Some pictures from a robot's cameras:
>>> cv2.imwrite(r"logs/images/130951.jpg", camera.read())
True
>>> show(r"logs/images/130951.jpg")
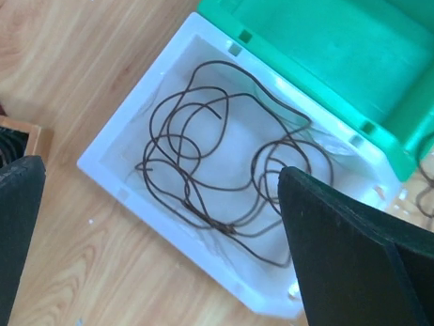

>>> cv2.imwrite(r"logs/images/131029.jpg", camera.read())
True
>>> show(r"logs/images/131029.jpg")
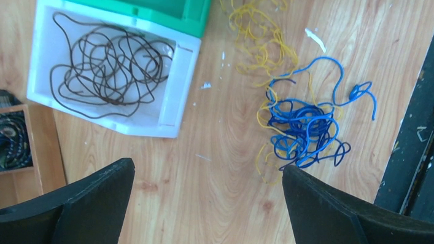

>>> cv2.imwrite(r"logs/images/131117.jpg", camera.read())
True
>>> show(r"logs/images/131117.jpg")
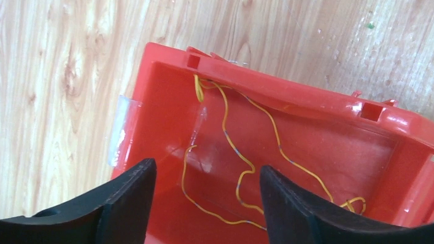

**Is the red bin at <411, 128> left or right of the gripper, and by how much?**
0.084m right.

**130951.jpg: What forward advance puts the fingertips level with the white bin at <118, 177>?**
0.052m.

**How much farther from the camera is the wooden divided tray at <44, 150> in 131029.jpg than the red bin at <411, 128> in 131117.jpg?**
0.272m.

